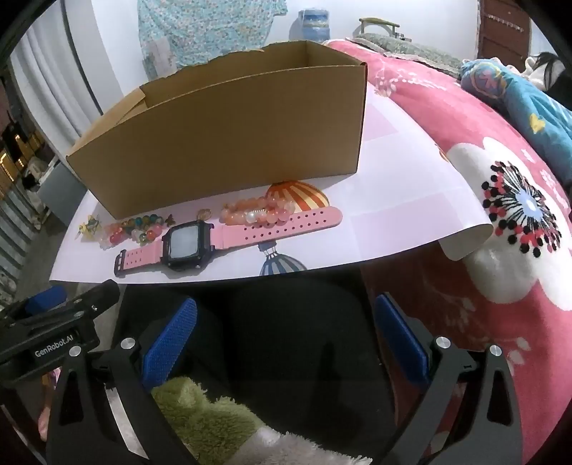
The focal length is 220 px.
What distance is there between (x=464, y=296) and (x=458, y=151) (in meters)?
0.172

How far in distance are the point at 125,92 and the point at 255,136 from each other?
1.885 metres

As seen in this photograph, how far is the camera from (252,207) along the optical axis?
0.201 metres

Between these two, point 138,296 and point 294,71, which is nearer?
point 294,71

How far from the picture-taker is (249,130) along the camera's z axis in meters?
0.160

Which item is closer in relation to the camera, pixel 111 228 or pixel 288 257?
pixel 288 257

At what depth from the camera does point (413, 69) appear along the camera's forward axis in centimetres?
38.5

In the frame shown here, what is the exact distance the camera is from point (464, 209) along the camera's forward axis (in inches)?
6.01

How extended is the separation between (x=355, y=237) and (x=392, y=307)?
0.284 feet

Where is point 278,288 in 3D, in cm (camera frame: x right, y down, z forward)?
(-0.4, 3.8, 15.9)

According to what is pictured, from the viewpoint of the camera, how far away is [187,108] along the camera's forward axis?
0.134 meters

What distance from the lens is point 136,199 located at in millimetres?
205

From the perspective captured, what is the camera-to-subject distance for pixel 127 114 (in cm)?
23.6

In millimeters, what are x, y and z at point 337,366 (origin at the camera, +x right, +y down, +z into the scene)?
(35, 84, 122)

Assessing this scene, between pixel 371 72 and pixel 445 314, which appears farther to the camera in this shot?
pixel 371 72

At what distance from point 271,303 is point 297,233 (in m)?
0.062

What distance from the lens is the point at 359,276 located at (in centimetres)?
15.8
